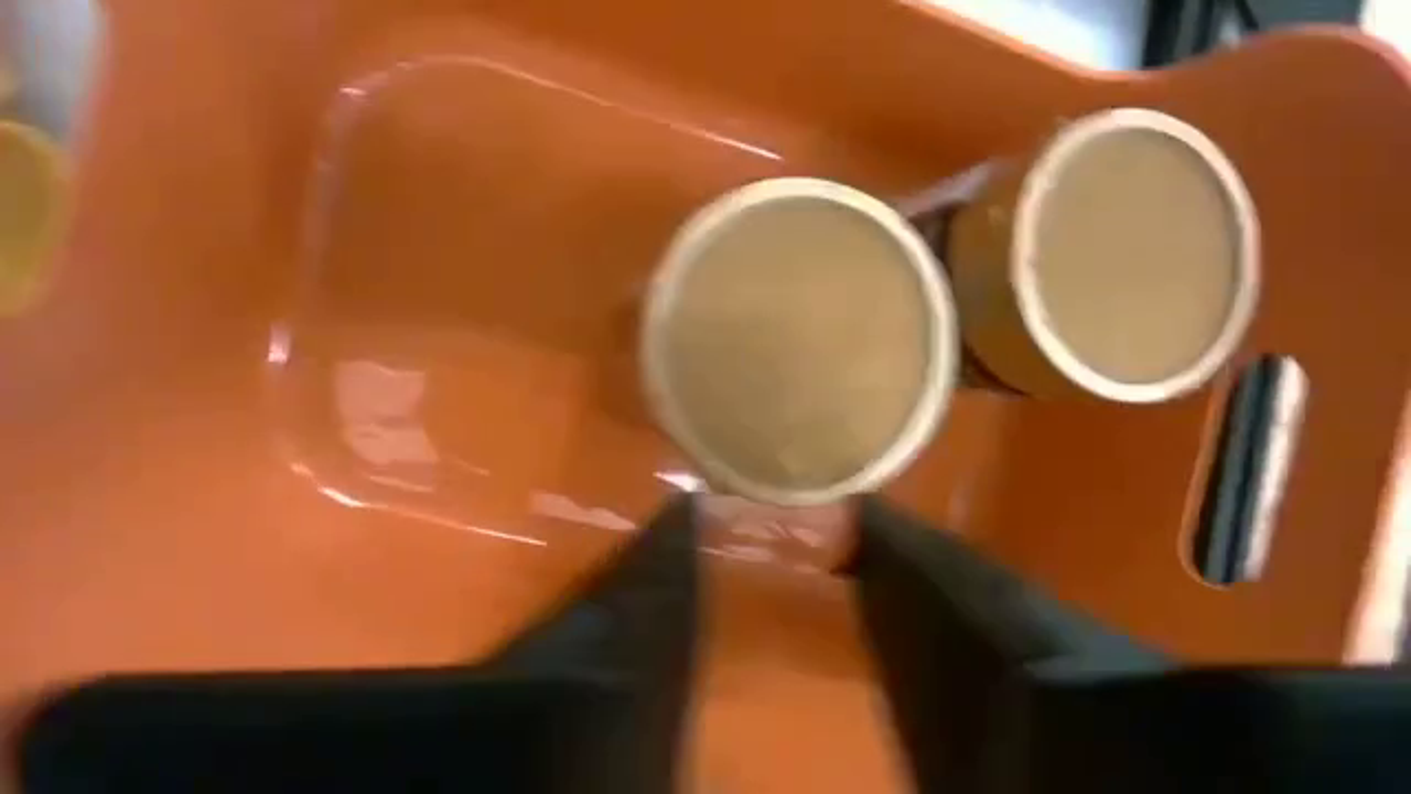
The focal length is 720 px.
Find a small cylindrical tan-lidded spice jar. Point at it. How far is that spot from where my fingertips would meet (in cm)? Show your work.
Where the fingertips would meet: at (788, 520), depth ≈ 10.9 cm
Small cylindrical tan-lidded spice jar: at (1094, 232), depth ≈ 14.1 cm
Ahead = object depth - fingertip depth = 14.1 - 10.9 = 3.2 cm
Right of the fingertips ≈ 6.4 cm
Down from the fingertips ≈ -5.1 cm
Straight-line distance = sqrt(ahead^2 + right^2 + down^2) = sqrt(3.2^2 + 6.4^2 + (-5.1)^2) = 8.8 cm
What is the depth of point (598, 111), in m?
0.224
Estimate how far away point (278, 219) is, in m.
0.196
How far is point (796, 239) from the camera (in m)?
0.125
